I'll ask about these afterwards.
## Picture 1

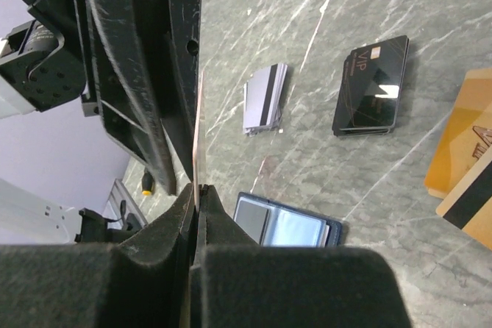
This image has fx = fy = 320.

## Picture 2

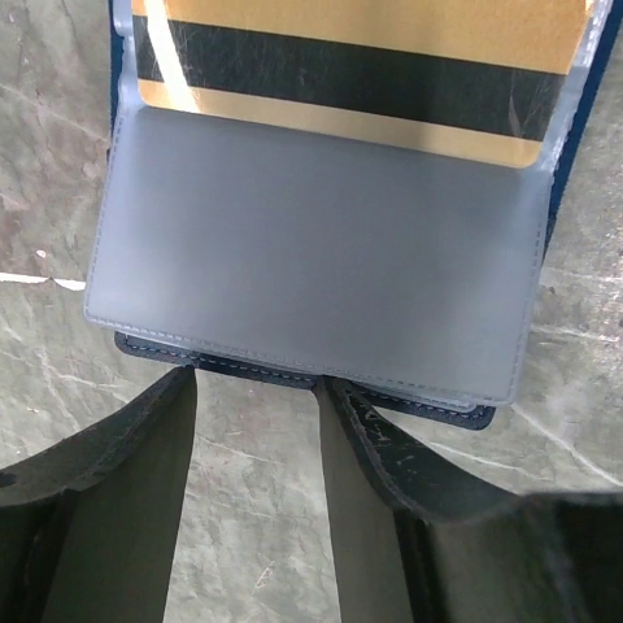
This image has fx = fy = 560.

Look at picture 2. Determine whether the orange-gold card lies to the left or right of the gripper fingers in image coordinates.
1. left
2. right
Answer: 2.
